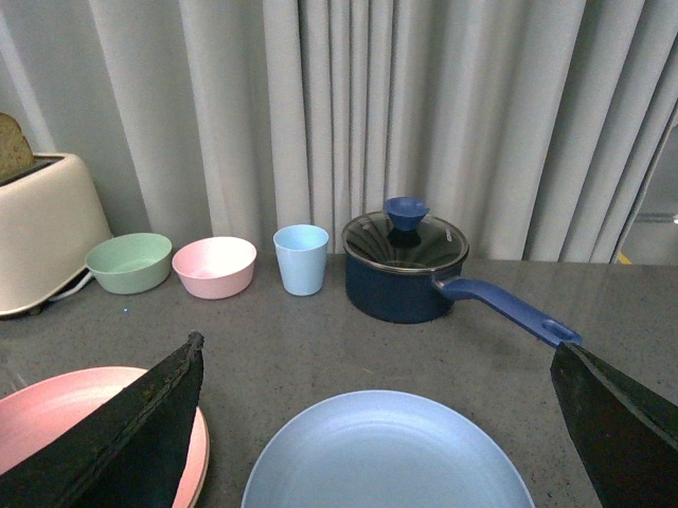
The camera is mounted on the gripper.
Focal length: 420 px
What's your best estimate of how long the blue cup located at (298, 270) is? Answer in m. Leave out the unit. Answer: 0.111
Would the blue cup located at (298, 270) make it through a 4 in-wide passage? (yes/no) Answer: Yes
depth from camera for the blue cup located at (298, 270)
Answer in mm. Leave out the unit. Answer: 586
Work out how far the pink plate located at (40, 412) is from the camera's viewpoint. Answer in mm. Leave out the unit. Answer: 402
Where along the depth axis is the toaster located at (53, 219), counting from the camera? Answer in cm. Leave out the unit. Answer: 57.9
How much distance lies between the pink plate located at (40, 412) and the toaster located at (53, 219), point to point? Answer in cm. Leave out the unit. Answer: 29.0
